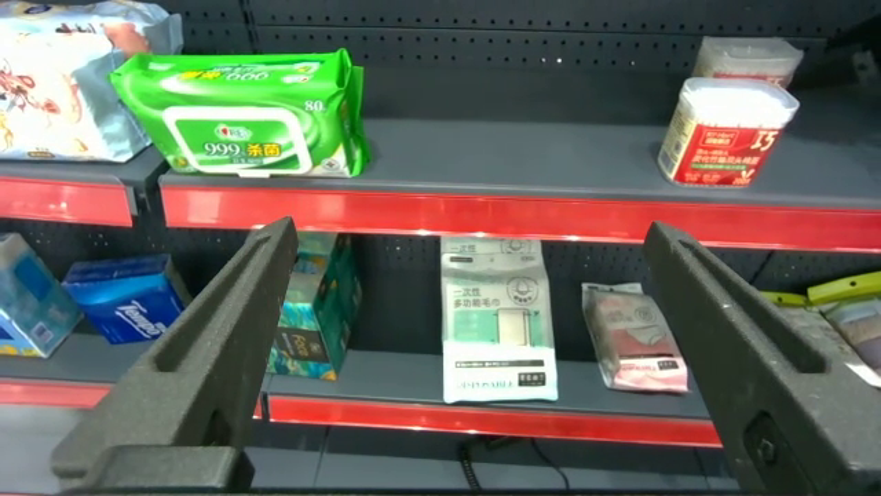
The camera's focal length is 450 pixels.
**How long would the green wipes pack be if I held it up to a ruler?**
Probably 0.185 meters.

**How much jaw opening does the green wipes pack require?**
It's about 0.104 meters across.

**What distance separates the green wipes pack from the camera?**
Maybe 0.369 meters.

